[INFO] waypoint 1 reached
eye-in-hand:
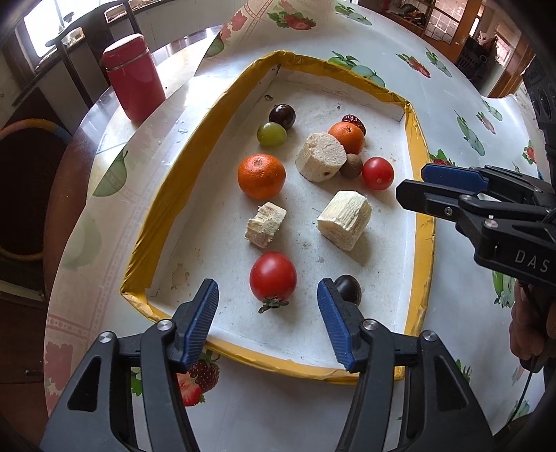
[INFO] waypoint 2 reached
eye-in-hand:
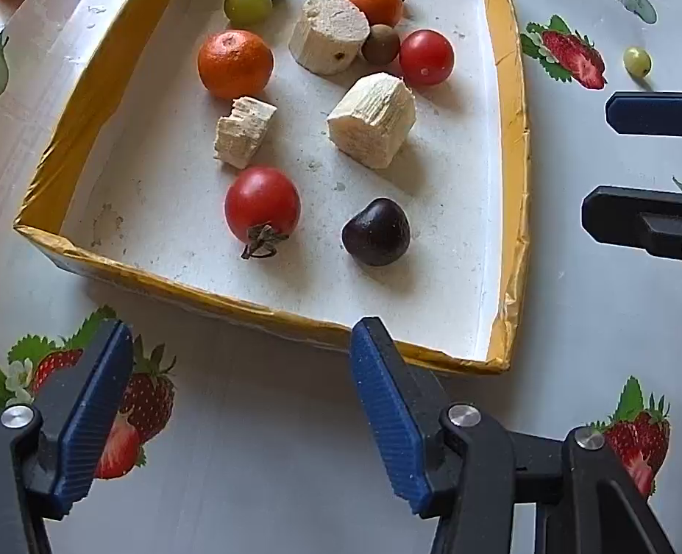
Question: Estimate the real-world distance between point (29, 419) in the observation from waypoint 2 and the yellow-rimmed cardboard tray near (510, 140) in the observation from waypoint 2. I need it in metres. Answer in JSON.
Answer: {"answer_m": 0.213}

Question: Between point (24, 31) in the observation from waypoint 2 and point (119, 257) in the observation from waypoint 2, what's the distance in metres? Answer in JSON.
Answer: {"answer_m": 0.148}

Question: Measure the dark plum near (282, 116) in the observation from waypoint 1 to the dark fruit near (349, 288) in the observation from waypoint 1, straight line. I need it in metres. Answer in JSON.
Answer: {"answer_m": 0.158}

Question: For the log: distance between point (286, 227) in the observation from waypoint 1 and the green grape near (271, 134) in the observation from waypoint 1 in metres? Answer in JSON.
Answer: {"answer_m": 0.084}

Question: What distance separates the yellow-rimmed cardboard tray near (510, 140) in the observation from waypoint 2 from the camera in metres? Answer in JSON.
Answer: {"answer_m": 0.200}

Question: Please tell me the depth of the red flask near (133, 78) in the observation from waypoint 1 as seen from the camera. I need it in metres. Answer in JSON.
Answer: {"answer_m": 0.186}

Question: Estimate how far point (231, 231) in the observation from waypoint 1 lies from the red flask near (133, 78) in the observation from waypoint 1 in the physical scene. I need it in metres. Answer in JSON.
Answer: {"answer_m": 0.248}

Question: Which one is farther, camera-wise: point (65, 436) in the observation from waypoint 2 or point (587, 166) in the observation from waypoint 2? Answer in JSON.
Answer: {"answer": "point (587, 166) in the observation from waypoint 2"}

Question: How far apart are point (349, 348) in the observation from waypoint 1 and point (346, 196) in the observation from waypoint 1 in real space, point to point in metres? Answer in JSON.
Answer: {"answer_m": 0.104}

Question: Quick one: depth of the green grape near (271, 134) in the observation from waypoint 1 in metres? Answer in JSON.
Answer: {"answer_m": 0.174}

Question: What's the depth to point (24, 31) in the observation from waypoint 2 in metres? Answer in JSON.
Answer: {"answer_m": 0.174}

